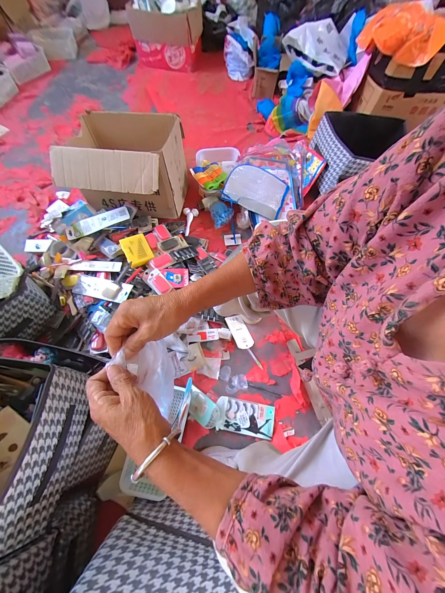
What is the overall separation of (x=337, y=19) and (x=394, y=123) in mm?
908

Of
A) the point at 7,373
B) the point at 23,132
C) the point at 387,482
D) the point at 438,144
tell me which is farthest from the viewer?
the point at 23,132

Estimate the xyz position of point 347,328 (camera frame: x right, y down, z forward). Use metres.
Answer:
(0.137, 0.035, 0.238)

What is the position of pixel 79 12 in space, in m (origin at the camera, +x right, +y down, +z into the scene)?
(-0.988, -1.969, 1.501)

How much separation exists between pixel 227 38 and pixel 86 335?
6.146 ft

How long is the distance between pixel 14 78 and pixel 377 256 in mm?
2171

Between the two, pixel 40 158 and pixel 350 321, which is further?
pixel 40 158

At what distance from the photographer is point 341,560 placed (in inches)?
6.58

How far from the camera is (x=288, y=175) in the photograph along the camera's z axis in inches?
38.22

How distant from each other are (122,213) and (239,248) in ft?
1.55

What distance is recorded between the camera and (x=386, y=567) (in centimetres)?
14.2

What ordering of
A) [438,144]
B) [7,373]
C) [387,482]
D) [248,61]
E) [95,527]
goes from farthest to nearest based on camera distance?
[248,61], [95,527], [7,373], [387,482], [438,144]

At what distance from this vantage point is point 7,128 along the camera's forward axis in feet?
3.85

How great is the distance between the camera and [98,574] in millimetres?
325

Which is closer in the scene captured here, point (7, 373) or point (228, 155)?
point (7, 373)

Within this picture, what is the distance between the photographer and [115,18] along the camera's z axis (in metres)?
1.56

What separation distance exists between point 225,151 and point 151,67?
0.99 m

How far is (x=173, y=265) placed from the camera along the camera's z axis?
801 millimetres

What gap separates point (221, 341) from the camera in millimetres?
750

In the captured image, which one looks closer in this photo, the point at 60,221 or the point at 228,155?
the point at 60,221

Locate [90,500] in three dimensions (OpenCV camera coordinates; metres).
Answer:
(-0.344, 0.532, 0.565)

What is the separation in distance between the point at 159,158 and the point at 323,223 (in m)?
0.67

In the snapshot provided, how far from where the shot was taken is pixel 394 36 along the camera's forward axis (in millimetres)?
826
